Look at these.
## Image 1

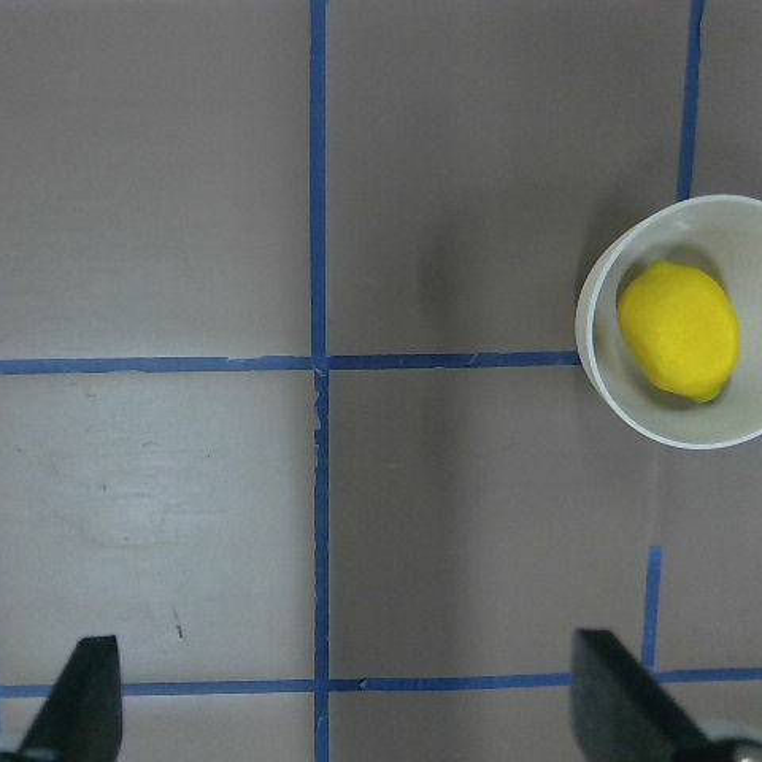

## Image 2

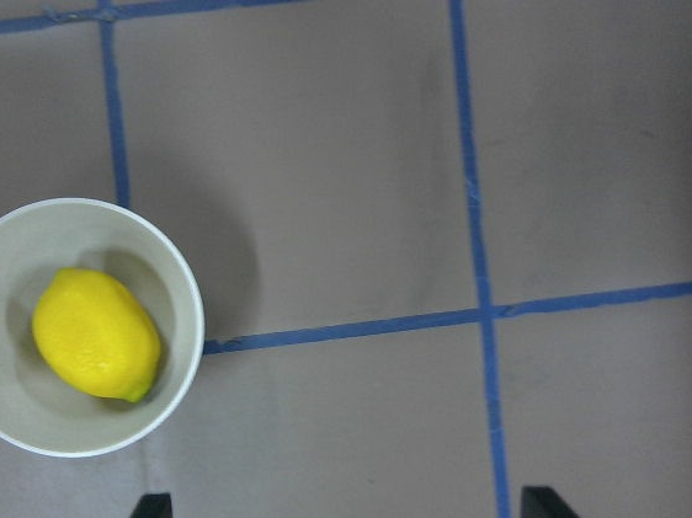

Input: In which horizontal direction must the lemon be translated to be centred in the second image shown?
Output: Right.
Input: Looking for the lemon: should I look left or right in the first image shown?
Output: Right.
